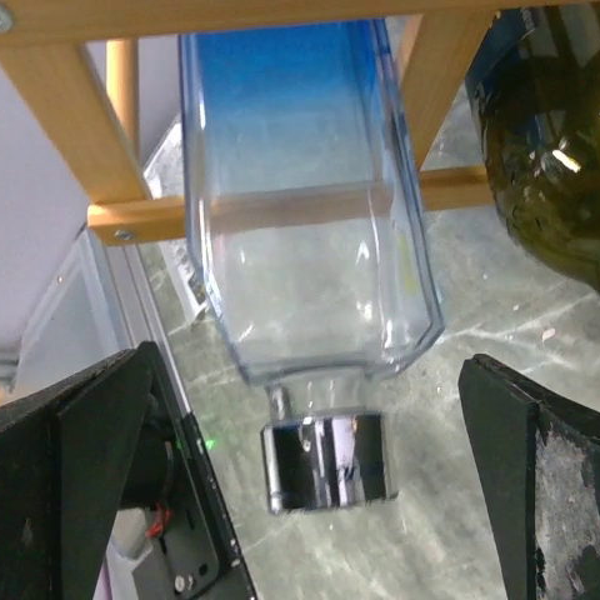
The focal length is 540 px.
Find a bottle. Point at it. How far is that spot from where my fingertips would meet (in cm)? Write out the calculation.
Where the fingertips would meet: pixel (303, 365), depth ~ 14.9 cm
Bottle: pixel (305, 230), depth ~ 13.4 cm
Ahead = object depth - fingertip depth = 13.4 - 14.9 = -1.5 cm
Right of the fingertips ~ 0.1 cm
Down from the fingertips ~ -3.5 cm
Distance = sqrt(ahead**2 + right**2 + down**2) = sqrt((-1.5)**2 + 0.1**2 + (-3.5)**2) = 3.8 cm
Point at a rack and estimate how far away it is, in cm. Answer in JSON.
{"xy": [36, 31], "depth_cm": 11.1}
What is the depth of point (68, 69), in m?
0.133
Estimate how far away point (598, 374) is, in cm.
23.3
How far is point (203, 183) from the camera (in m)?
0.136
